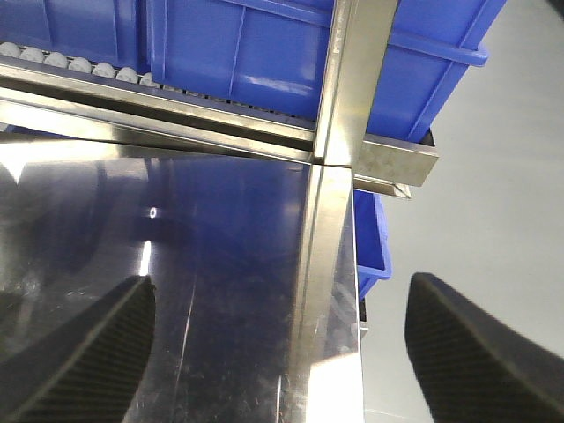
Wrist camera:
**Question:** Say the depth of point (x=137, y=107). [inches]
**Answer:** 25.4 in

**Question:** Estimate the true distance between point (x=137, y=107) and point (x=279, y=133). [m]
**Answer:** 0.211 m

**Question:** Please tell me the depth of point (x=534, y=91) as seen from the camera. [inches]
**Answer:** 83.5 in

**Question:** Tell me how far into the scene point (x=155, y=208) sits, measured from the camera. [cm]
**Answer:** 53.8 cm

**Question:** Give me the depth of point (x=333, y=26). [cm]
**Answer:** 50.6 cm

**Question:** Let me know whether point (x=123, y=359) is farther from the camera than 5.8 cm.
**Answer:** yes

